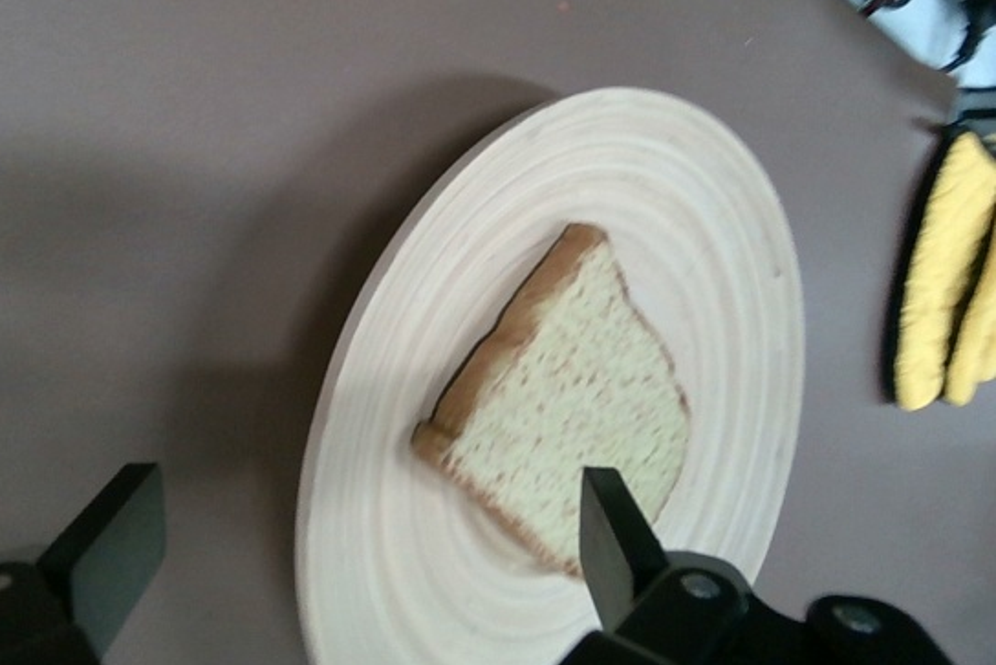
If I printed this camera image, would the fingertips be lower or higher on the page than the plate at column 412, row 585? higher
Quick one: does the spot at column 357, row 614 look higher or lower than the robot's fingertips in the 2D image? lower
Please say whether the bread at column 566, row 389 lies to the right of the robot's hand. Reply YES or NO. YES
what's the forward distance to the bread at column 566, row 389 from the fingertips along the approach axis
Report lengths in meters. 0.126 m
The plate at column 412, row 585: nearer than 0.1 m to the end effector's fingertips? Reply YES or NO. NO
